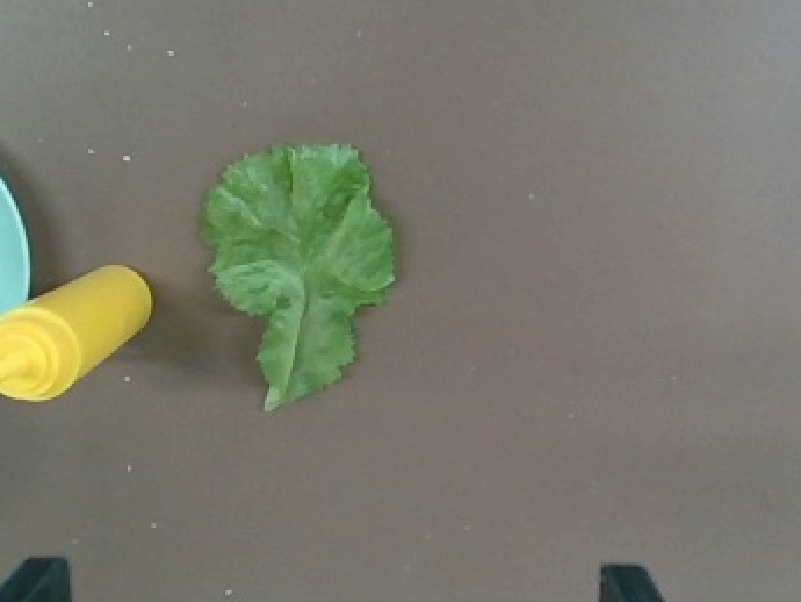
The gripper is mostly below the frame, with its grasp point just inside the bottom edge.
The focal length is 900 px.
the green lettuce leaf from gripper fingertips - 40 cm
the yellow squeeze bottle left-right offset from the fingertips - 16 cm to the left
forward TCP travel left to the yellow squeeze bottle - 27 cm
